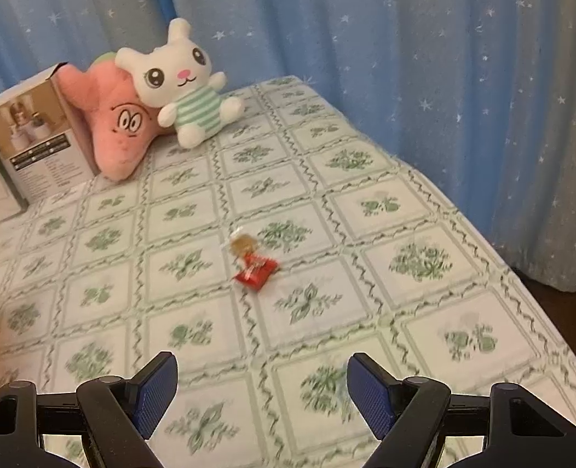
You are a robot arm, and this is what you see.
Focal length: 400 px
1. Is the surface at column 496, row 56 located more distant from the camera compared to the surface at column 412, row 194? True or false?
True.
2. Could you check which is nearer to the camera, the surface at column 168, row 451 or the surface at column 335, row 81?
The closer one is the surface at column 168, row 451.
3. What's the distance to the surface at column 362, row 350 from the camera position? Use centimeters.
29.0 centimetres from the camera.
